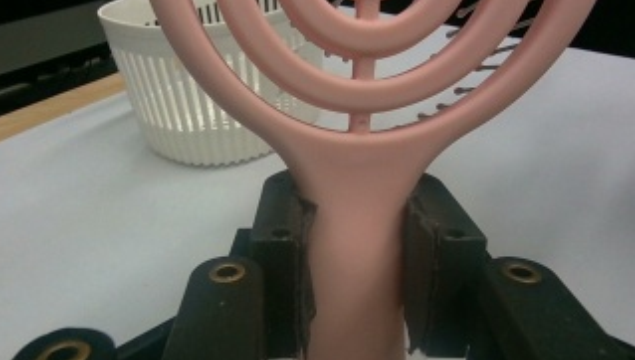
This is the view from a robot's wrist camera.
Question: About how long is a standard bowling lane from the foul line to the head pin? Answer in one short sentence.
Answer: It is about 18 metres (60 feet) long.

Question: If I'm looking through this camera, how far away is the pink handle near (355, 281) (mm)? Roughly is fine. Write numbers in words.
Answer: eighty-three millimetres

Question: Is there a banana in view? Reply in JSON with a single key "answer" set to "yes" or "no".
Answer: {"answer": "no"}

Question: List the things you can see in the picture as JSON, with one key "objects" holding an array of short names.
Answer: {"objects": ["pink hairbrush", "white plastic basket", "black gripper", "white table surface"]}

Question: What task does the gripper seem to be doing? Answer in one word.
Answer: Grasping

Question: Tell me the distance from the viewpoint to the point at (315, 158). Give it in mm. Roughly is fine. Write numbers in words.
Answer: seventy-seven millimetres

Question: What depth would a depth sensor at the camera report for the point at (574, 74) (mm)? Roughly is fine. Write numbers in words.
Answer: four hundred twenty-two millimetres

